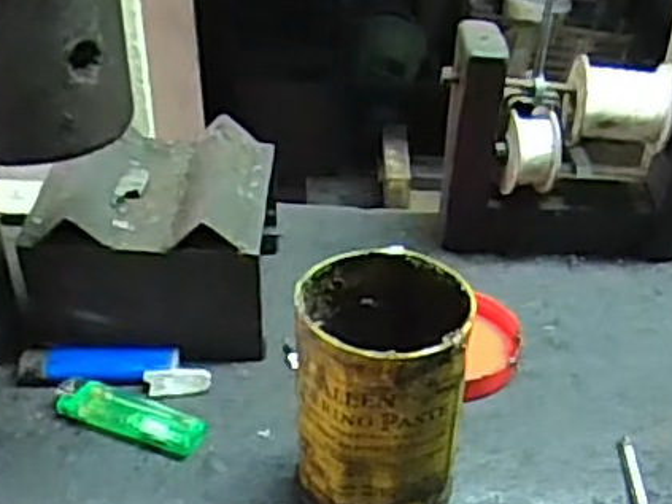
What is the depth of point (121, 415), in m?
0.461
